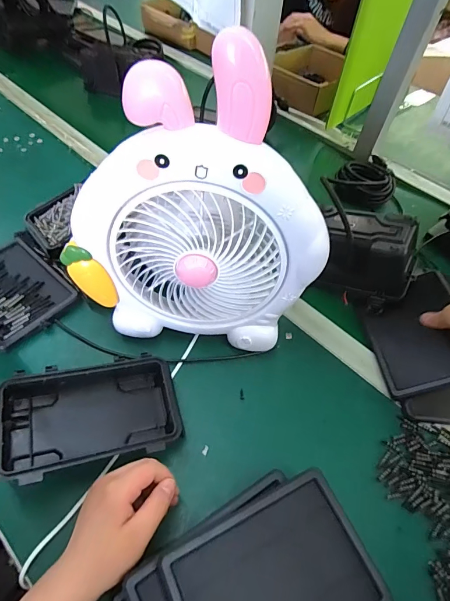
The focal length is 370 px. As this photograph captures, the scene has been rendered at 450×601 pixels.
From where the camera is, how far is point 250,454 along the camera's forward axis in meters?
0.41

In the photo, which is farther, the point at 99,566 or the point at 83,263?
the point at 83,263

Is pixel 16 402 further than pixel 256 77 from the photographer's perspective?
Yes

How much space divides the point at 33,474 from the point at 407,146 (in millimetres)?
930

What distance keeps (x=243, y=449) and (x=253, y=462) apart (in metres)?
0.02

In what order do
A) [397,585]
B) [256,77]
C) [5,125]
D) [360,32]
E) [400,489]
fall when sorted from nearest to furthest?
[256,77] < [397,585] < [400,489] < [360,32] < [5,125]

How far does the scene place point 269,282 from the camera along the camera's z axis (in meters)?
0.40

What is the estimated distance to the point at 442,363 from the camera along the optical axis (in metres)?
0.44

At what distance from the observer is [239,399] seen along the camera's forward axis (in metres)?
0.44

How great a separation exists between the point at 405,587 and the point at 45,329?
1.576 ft

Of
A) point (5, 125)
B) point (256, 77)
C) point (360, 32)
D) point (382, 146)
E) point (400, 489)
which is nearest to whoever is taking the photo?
point (256, 77)

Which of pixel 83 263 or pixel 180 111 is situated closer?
pixel 180 111

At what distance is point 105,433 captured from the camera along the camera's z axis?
396mm

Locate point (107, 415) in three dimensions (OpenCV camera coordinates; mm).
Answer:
(-130, 127, 408)

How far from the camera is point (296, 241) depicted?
13.76 inches

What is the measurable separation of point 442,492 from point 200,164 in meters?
0.41

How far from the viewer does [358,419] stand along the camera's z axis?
437 millimetres

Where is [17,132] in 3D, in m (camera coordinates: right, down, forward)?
(-0.409, -0.331, 0.726)

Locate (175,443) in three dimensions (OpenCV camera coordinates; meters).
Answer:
(-0.054, 0.158, 0.407)

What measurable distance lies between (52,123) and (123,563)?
78.0 centimetres

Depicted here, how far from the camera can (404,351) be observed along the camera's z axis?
1.534 feet

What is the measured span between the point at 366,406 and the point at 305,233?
23.8cm

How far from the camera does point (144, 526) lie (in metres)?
0.31
